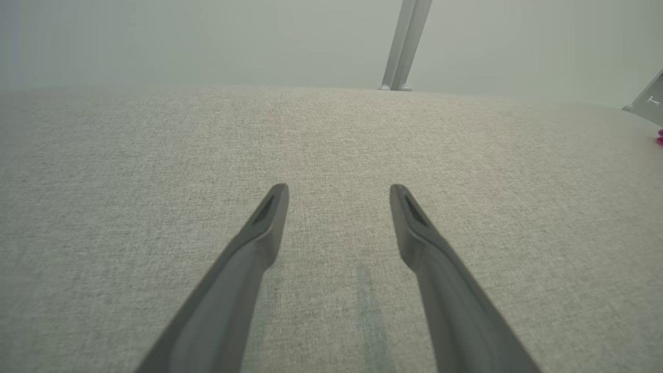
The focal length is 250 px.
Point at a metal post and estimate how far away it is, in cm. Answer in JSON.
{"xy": [407, 44], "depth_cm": 55.4}
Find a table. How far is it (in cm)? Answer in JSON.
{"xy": [155, 129], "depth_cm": 20.2}
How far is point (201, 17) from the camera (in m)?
0.449
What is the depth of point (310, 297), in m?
0.123
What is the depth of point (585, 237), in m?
0.175
